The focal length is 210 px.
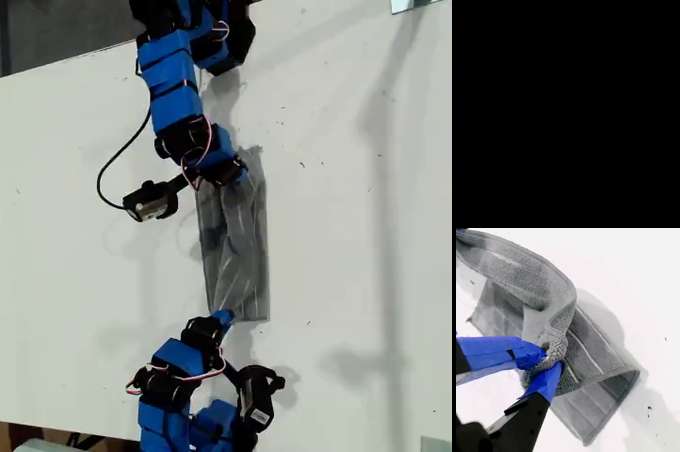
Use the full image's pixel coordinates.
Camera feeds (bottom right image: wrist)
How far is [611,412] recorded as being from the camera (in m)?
0.232

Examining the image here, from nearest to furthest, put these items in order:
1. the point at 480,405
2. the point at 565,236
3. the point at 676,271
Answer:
the point at 676,271, the point at 565,236, the point at 480,405

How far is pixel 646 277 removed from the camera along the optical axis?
21.1cm

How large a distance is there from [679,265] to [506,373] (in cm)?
28.5

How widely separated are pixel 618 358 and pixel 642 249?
114 millimetres

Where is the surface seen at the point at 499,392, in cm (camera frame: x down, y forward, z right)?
(8.8, 36.0, -11.4)

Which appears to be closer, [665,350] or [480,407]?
[665,350]

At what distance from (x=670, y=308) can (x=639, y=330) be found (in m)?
0.035

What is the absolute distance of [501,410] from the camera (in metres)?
0.359

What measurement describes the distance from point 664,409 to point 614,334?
0.090 meters

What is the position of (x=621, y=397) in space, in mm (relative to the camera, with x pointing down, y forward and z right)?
(62, 225, 58)

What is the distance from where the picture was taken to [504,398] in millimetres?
355

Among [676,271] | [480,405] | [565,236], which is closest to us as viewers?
[676,271]

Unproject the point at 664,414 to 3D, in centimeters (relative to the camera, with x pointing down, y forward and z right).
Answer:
(7.3, 20.4, 9.4)

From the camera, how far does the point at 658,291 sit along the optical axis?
20.5 cm

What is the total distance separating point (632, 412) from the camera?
0.223 m

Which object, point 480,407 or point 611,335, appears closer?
point 611,335

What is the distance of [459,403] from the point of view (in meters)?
0.436

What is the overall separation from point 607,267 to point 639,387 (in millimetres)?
136

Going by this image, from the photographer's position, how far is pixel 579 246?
10.04 inches

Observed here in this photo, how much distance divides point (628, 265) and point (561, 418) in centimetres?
20.4

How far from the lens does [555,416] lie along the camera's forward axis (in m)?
0.285

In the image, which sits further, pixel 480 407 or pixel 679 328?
pixel 480 407
